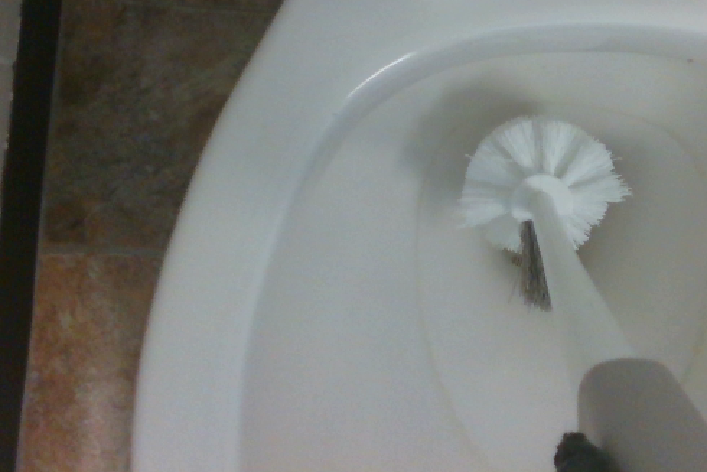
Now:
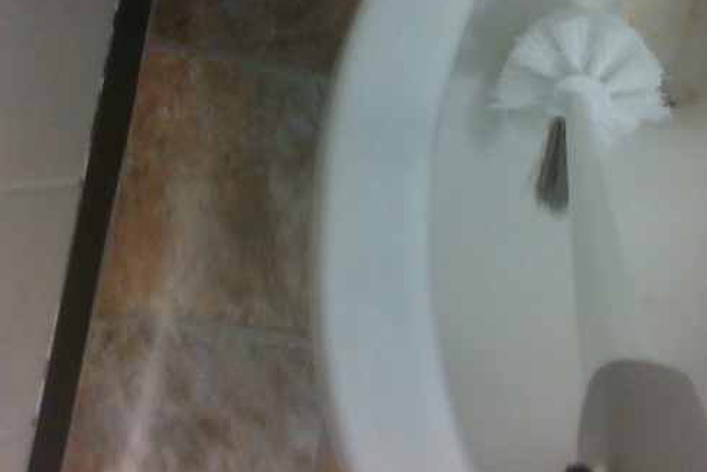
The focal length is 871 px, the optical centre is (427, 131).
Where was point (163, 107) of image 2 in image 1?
[65, 311]
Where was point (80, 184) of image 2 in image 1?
out of view
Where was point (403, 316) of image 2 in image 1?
out of view
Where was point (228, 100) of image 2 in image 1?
[132, 293]
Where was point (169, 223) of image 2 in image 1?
[83, 430]
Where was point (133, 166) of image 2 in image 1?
[39, 377]
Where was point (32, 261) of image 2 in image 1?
out of view
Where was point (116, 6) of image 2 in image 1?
out of view
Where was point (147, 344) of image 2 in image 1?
out of view
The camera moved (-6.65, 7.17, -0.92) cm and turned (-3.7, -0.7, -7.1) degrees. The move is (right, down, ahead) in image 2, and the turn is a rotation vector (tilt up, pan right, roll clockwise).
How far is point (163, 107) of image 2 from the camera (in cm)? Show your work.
Match in image 1: (65, 311)
Lens distortion: small
Corrected for the turn = (65, 311) rotated by (3.7, 0.7, 7.1) degrees = (65, 208)
Disparity in y = 208 - 107 = 101 px
Pixels from centre = 208 - 131 = 77 px
Depth = (focal length * move down - pixels from centre * move ahead) / disparity = (871 * 7.17 - 77 * (-0.92)) / 101 = (6245.07 - (-70.84)) / 101 = 6315.91 / 101 = 62.5 cm
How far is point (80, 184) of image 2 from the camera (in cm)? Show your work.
Match in image 1: out of view, so can't triangulate
Depth by eye ≈ 57.1 cm
